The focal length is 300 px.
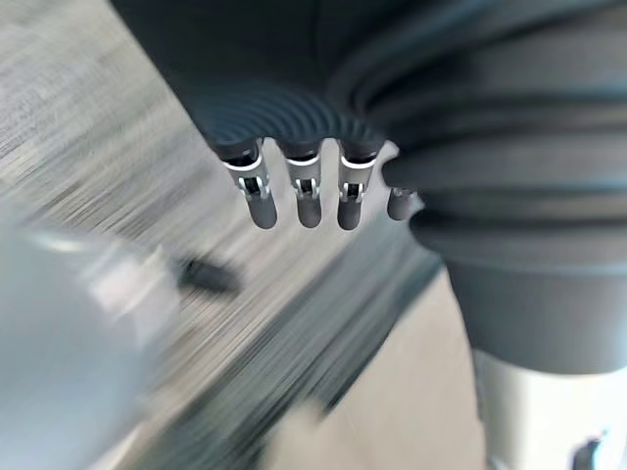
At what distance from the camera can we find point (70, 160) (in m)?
0.488

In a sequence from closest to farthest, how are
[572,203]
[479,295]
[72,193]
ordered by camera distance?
[572,203]
[479,295]
[72,193]

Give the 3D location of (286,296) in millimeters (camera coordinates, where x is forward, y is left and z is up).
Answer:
(664, 79, -117)

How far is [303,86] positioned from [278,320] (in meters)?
0.624

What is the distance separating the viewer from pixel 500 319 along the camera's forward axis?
0.259ft

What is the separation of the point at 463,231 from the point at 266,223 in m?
0.131

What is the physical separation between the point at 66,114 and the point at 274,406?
0.667 metres

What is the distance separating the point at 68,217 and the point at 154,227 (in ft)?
0.403

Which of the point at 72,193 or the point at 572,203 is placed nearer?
the point at 572,203

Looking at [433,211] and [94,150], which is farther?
[94,150]

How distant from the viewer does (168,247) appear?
556mm

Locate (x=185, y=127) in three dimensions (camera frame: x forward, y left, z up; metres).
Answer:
(0.563, 0.258, 0.221)

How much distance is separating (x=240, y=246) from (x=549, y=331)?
593 mm

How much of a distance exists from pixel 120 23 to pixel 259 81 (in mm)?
657

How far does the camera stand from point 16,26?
0.466 meters

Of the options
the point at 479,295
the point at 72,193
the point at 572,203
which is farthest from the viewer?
the point at 72,193

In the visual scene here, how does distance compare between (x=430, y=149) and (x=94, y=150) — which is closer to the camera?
(x=430, y=149)

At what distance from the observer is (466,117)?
5.5cm

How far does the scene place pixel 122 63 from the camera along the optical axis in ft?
1.715

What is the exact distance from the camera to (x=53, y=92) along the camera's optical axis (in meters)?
0.482

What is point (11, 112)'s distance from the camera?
459 mm

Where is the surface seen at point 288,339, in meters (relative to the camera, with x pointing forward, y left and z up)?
(0.661, 0.074, -0.212)

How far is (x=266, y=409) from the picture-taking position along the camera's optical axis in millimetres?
634
